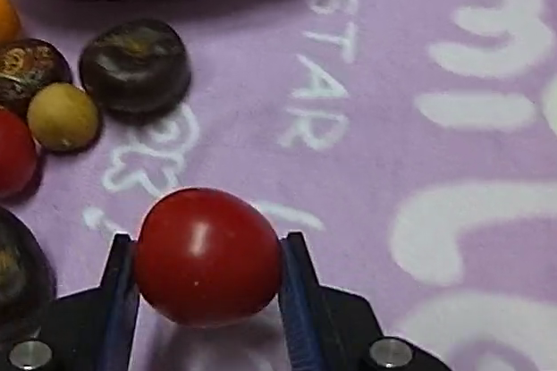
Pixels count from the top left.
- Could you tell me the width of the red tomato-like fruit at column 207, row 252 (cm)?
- 3.0 cm
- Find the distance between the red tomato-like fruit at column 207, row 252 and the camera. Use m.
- 0.106 m
